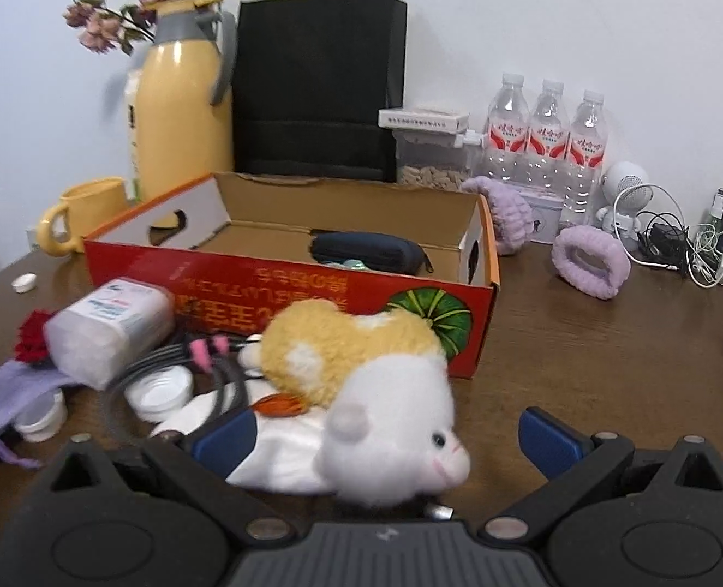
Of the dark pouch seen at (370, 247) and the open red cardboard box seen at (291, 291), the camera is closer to the open red cardboard box.
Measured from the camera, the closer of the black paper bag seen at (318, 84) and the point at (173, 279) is the point at (173, 279).
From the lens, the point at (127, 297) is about 0.26 meters away.
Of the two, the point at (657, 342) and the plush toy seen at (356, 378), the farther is the point at (657, 342).
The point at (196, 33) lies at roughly 0.41 meters from the camera.
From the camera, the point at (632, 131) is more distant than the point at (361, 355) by 0.31 meters.
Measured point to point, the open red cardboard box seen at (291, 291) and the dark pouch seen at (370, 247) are 0.07 meters apart.
